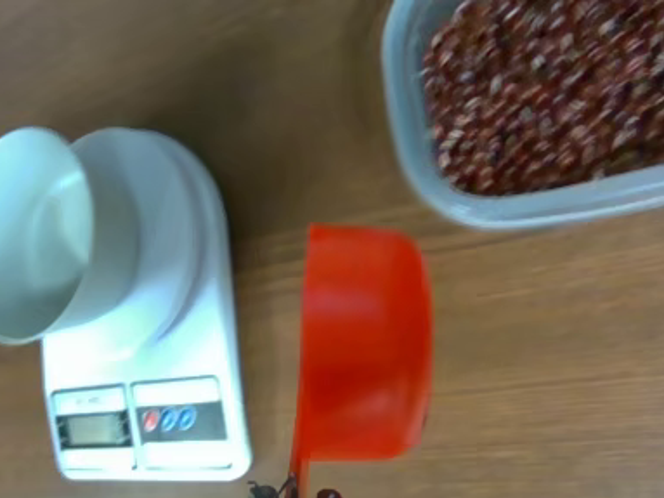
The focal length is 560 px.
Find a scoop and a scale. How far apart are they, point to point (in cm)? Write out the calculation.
Scoop: pixel (366, 363), depth ≈ 11.0 cm
Scale: pixel (143, 380), depth ≈ 35.0 cm
Gap in the image plane ≈ 11.8 cm
Depth gap = 35.0 - 11.0 = 24.0 cm
Distance = √(gap in the image plane² + depth gap²) = √(11.8² + 24.0²) = 26.7 cm
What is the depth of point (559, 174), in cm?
22.1
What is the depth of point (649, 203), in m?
0.192
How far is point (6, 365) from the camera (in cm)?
44.1
